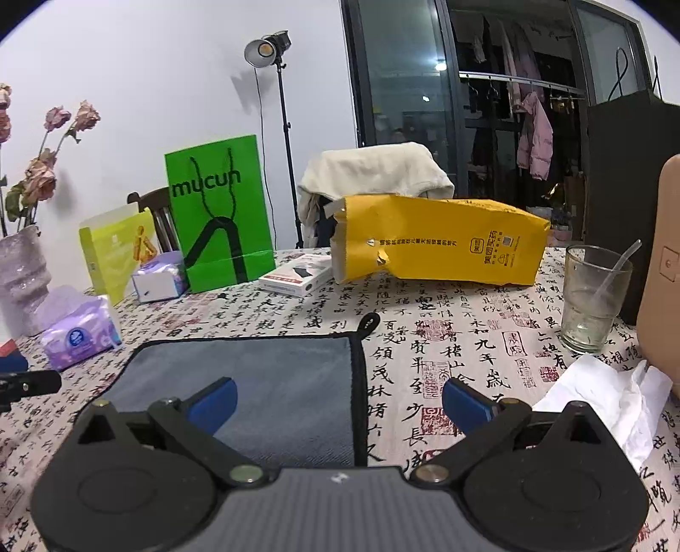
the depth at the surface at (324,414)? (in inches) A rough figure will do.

9 inches.

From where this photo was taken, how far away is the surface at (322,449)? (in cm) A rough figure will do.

20 centimeters.

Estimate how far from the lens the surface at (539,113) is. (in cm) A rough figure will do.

179 centimeters.

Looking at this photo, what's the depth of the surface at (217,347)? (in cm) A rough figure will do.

36 centimeters.

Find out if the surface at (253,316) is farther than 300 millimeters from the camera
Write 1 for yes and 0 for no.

1

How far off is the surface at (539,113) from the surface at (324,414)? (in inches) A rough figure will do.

108 inches.

